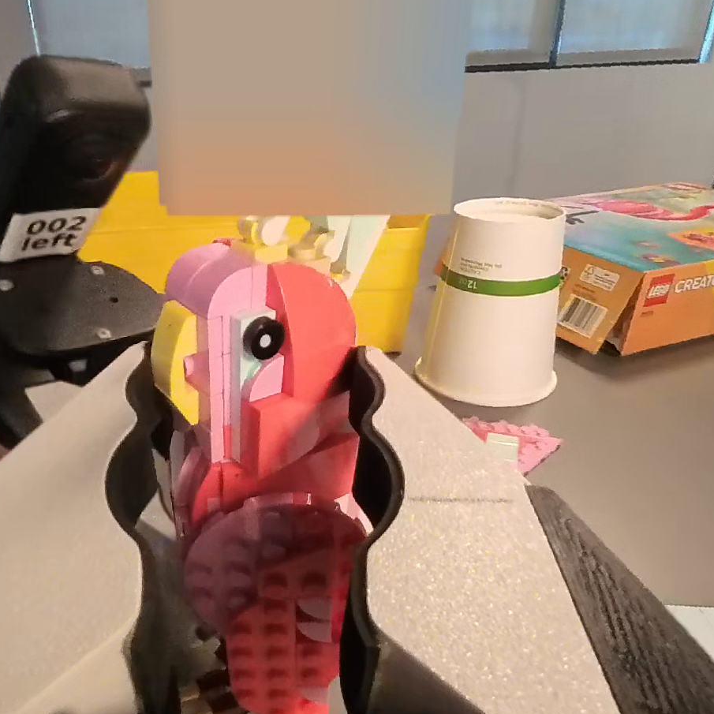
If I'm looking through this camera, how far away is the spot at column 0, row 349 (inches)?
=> I'd say 8.2 inches.
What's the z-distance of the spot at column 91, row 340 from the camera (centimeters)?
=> Roughly 22.3 centimeters from the viewpoint.
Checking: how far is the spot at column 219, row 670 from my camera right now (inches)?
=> I'd estimate 7.3 inches.
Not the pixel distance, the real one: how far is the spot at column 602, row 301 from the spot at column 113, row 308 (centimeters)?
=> About 33.9 centimeters.
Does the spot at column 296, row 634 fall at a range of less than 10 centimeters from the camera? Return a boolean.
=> False
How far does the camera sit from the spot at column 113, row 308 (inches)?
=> Maybe 9.5 inches.
